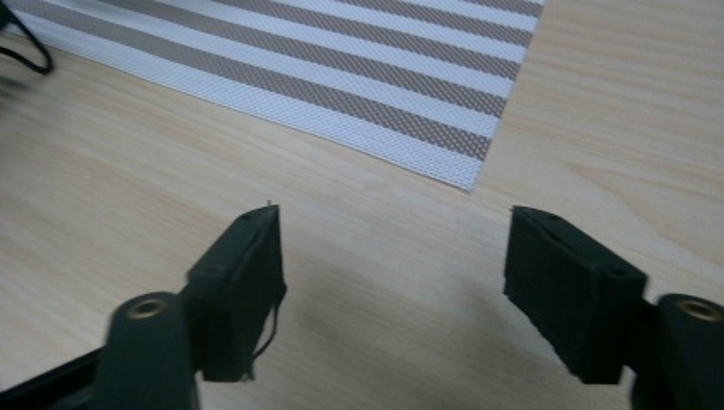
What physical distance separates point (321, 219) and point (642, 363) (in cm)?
9.3

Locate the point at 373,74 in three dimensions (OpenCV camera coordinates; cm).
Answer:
(0.5, -5.7, 16.2)

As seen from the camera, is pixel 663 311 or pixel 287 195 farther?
pixel 287 195

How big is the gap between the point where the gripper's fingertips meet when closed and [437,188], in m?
0.031

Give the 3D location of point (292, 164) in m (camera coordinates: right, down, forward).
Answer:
(-0.026, -0.015, 0.141)

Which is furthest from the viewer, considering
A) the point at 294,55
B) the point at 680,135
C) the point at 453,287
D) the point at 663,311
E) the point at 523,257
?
the point at 294,55

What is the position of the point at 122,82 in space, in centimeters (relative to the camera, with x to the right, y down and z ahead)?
(-10.9, -5.5, 16.7)

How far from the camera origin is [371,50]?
0.170m

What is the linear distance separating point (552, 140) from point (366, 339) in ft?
0.331

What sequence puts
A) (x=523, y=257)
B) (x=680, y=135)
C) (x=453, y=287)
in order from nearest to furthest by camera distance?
(x=523, y=257)
(x=453, y=287)
(x=680, y=135)

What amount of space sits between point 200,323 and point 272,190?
78 millimetres

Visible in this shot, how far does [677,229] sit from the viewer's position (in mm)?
121

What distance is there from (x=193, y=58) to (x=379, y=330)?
14.8 centimetres

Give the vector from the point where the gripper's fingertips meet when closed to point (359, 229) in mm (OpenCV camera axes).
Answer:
(-9, 2, 14)

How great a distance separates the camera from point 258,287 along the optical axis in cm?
7.6

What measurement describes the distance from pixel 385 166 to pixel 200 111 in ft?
0.271

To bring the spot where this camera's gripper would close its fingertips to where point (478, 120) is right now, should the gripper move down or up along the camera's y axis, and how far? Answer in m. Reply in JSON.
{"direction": "up", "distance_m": 0.040}

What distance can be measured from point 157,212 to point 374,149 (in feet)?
0.272

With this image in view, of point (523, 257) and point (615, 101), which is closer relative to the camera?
point (523, 257)

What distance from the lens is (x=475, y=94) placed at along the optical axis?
154 millimetres

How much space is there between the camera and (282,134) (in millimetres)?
149

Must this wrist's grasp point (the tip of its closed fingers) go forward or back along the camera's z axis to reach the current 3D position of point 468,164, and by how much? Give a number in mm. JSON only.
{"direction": "forward", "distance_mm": 25}

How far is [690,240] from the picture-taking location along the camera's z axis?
0.119 metres

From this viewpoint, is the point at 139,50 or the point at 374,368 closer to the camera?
the point at 374,368

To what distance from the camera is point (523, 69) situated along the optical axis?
0.160 m

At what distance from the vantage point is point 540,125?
0.475 feet

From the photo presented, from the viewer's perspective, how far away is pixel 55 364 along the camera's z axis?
0.110 meters
